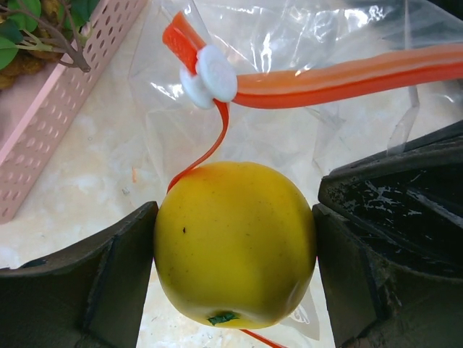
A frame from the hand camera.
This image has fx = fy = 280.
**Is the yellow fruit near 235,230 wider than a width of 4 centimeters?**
Yes.

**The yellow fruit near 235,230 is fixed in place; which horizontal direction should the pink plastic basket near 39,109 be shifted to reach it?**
Right.

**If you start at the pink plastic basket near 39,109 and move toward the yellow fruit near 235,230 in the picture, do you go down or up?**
Down.

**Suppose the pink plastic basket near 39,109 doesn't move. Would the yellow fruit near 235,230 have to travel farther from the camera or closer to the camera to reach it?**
Farther.

